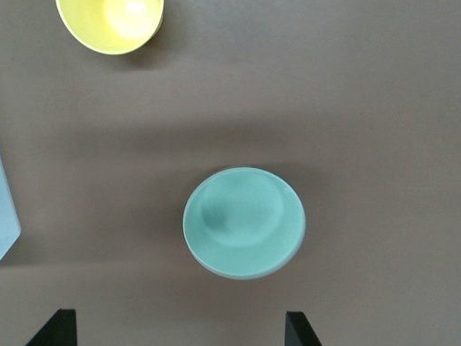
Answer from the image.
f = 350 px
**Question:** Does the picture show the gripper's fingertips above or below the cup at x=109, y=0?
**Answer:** Below.

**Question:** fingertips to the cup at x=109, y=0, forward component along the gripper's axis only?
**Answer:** 165 mm.

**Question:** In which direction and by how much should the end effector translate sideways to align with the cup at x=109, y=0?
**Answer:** Left: 74 mm.

